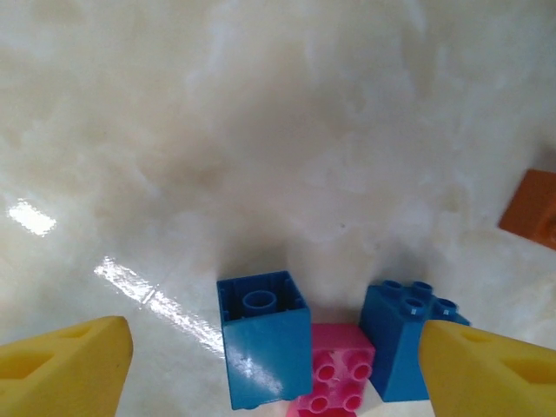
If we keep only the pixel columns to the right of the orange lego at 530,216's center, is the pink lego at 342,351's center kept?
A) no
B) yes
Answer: A)
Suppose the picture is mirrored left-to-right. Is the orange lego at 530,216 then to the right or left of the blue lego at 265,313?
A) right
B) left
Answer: B)
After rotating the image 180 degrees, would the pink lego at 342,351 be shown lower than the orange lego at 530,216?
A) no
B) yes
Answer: A)
